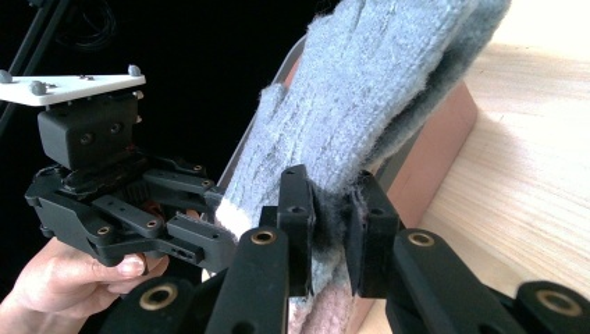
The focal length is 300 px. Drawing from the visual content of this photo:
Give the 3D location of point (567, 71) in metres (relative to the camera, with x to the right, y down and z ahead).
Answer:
(0.197, -0.069, 0.218)

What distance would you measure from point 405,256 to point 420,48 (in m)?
0.05

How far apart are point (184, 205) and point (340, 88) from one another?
0.456 feet

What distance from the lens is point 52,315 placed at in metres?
0.21

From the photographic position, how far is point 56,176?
180 millimetres

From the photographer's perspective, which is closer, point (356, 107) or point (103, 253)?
point (356, 107)

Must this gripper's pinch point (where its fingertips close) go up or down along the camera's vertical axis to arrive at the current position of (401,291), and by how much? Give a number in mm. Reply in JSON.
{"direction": "down", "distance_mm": 22}

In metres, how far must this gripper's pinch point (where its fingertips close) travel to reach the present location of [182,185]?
0.11

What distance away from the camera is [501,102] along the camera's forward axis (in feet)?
0.80

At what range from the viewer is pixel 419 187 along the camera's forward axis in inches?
9.04

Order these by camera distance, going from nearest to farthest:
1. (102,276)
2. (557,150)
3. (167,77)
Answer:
(102,276) → (557,150) → (167,77)

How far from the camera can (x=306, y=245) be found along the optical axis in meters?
0.07

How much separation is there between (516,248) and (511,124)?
0.309 feet

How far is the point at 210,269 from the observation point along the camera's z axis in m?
0.15

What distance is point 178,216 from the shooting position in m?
0.16

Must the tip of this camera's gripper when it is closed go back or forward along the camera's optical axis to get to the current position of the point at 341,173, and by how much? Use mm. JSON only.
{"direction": "back", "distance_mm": 20}

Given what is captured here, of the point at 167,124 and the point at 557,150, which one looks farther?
the point at 167,124

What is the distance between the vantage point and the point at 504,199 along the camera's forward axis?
216 mm

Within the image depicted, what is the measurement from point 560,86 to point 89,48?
0.88 m

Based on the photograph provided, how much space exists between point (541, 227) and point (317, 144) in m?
0.18

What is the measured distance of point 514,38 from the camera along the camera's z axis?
0.25 meters

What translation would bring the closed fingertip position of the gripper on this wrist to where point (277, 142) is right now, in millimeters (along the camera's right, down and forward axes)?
(-16, -17, 18)

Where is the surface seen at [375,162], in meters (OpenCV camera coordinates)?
(0.026, -0.002, 0.098)

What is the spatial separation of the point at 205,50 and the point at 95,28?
10.02 inches

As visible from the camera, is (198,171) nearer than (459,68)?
No

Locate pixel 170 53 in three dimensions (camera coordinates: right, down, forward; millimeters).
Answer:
(-323, -295, 783)

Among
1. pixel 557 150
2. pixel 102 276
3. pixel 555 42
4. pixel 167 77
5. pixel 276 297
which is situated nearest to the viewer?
pixel 276 297
